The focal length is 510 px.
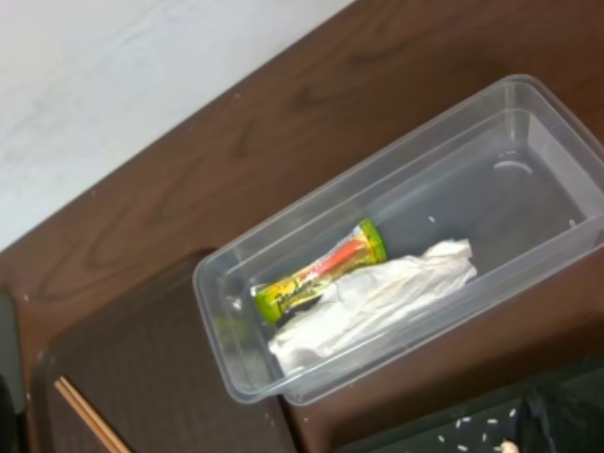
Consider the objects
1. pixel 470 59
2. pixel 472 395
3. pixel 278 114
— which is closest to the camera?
pixel 472 395

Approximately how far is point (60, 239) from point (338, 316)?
1.387 feet

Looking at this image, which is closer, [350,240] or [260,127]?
[350,240]

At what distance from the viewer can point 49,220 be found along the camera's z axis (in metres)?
0.693

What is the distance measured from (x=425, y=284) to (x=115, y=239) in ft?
1.270

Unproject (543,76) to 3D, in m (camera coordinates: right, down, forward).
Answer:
(0.224, -0.140, 0.498)

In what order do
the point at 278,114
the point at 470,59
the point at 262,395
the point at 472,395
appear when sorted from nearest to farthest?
the point at 262,395 → the point at 472,395 → the point at 470,59 → the point at 278,114

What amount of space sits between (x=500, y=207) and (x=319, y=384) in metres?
0.226

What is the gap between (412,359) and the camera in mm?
454

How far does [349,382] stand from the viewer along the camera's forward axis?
0.466m

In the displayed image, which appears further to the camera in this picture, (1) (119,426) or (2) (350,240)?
(1) (119,426)

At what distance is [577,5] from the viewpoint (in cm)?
50.9

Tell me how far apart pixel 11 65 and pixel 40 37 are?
4.4cm

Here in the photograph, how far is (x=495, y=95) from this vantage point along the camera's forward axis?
0.452 metres

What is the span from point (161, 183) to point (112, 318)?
17.5 centimetres

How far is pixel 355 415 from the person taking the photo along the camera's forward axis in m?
0.456

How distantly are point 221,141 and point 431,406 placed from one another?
0.375 m

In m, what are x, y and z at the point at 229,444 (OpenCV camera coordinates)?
(-0.071, 0.211, 0.488)

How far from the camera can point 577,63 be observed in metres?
0.491

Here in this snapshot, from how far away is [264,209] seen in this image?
56.4cm

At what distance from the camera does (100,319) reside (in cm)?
59.7

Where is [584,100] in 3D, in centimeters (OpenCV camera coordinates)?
(25.0, -11.2, 47.7)

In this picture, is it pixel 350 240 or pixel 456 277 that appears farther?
pixel 350 240
